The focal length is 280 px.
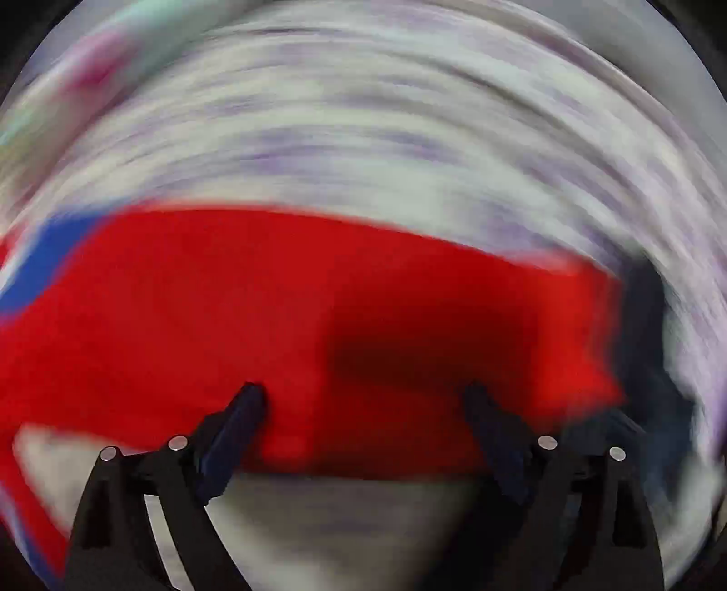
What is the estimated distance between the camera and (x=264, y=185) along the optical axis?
0.445 ft

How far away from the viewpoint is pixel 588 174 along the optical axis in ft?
0.49

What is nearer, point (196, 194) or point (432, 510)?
point (432, 510)

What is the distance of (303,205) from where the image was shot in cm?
13.3

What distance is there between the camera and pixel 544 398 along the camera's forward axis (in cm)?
10.6

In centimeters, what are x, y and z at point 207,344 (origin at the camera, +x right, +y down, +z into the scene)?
(-6.6, 1.4, 10.4)

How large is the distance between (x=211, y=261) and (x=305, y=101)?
0.14 metres

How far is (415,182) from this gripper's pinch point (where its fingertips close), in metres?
0.11

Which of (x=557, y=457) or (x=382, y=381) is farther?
(x=382, y=381)

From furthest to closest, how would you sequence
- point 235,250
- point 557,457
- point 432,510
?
point 235,250
point 432,510
point 557,457

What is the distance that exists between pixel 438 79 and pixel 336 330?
0.20 m

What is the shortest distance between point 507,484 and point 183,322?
0.454 ft

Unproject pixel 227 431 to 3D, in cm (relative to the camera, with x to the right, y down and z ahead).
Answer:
(-4.1, 3.6, 7.1)

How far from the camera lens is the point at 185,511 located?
3.6 cm

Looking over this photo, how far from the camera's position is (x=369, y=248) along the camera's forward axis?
0.12m

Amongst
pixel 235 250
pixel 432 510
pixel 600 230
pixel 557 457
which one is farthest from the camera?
pixel 600 230

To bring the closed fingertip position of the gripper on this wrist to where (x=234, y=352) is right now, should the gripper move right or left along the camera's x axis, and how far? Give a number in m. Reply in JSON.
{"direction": "left", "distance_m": 0.054}

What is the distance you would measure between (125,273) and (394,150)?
0.17m

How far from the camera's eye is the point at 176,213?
0.12 m

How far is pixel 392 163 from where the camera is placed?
0.479 ft

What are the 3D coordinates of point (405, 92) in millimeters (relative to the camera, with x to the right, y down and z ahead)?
(30, -165, 164)

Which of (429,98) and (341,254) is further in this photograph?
(429,98)

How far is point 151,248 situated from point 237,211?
54mm

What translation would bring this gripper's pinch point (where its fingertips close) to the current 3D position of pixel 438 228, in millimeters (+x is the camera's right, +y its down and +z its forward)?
(36, -78, 5)

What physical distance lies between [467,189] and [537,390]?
0.375 ft

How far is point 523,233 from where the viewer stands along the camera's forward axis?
0.14 meters

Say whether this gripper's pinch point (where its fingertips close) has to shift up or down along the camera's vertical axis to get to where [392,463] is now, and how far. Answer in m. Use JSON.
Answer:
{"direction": "down", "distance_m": 0.024}
